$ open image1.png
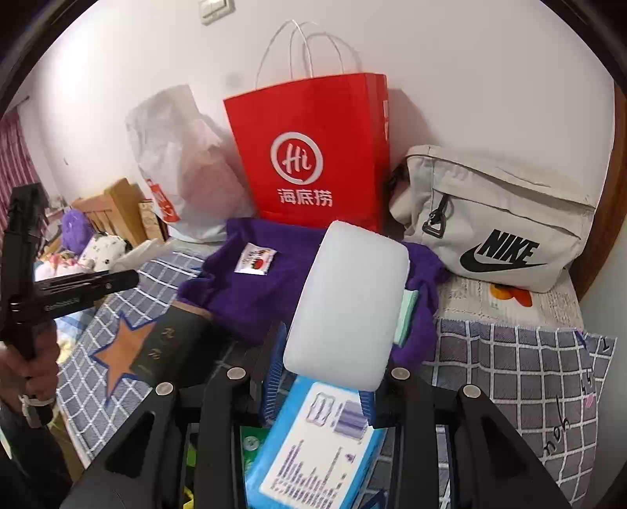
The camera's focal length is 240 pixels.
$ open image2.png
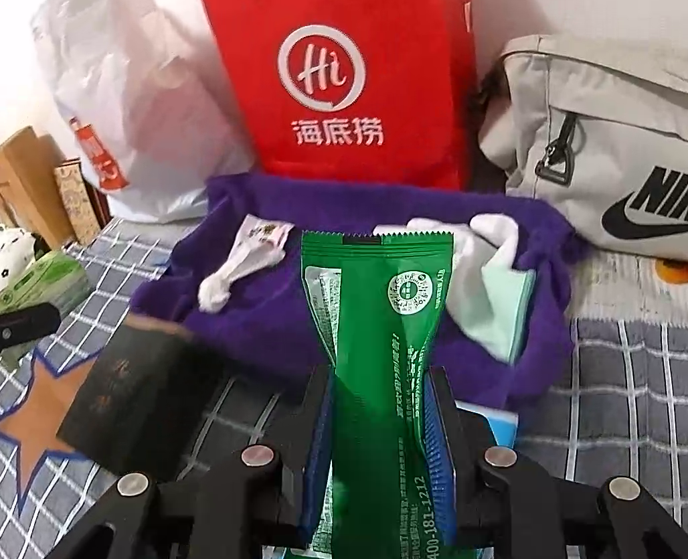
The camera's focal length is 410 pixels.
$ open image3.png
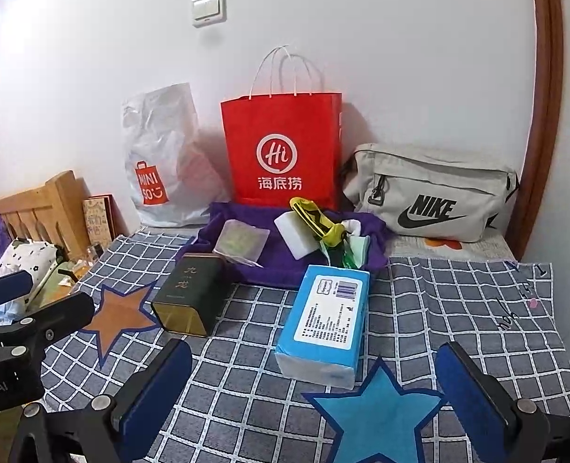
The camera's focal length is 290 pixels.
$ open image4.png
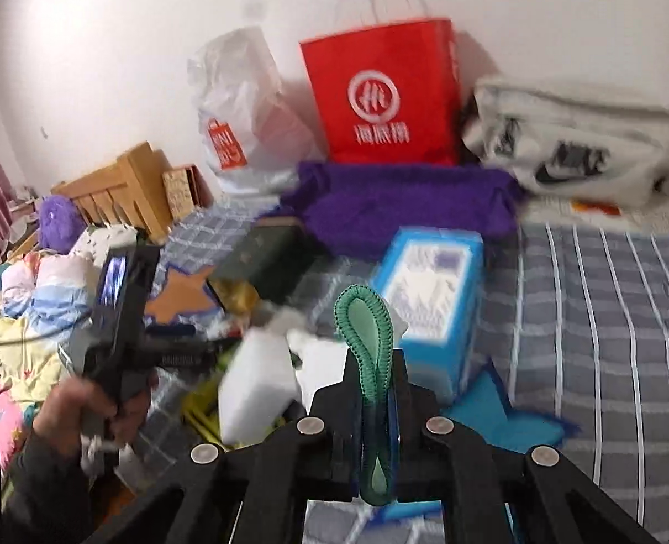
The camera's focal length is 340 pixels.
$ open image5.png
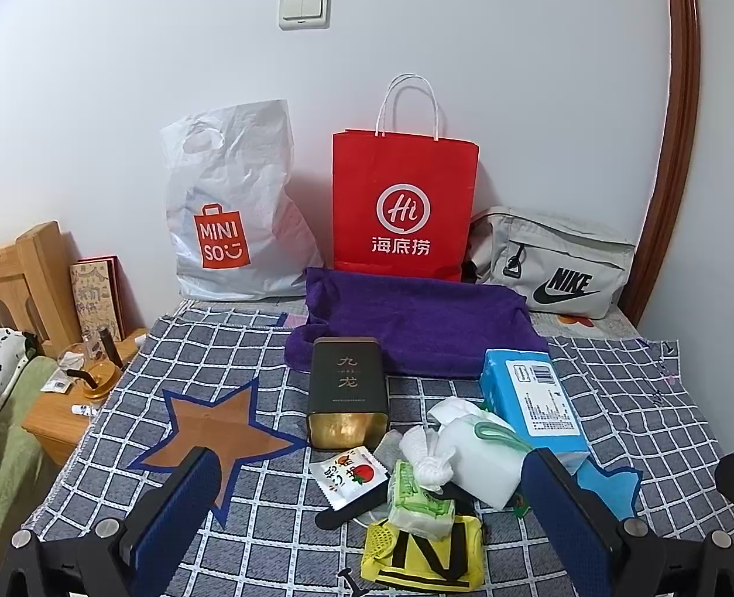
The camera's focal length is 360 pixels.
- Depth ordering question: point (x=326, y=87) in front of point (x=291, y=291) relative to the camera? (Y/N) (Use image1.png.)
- Y
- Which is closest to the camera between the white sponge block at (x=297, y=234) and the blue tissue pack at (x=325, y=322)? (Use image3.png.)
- The blue tissue pack
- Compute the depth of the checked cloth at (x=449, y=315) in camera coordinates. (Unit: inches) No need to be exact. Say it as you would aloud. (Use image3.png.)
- Fourteen inches
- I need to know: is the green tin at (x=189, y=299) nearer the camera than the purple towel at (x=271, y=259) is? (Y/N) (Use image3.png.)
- Y
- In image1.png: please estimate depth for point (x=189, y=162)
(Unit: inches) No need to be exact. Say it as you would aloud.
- Thirteen inches
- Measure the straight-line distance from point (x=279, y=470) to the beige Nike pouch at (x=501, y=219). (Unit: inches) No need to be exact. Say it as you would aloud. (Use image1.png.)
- Fourteen inches
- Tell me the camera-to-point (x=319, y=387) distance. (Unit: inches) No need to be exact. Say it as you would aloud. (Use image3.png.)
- Twelve inches
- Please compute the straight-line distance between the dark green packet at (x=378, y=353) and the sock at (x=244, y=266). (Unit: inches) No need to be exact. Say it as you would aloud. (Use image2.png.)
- Eleven inches
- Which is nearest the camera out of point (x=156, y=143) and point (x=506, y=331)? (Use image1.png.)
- Point (x=506, y=331)
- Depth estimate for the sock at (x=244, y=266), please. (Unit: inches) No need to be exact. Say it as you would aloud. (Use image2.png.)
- Fifteen inches
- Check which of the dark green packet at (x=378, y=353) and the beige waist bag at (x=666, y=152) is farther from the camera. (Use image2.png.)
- The beige waist bag
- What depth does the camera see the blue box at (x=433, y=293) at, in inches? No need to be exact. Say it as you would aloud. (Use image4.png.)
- Eleven inches
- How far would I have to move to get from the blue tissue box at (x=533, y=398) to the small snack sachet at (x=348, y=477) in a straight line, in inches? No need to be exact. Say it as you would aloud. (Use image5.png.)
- Eight inches
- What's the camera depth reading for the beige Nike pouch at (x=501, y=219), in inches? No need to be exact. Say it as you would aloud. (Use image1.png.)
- Ten inches
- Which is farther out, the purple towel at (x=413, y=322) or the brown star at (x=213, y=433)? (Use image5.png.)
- The purple towel
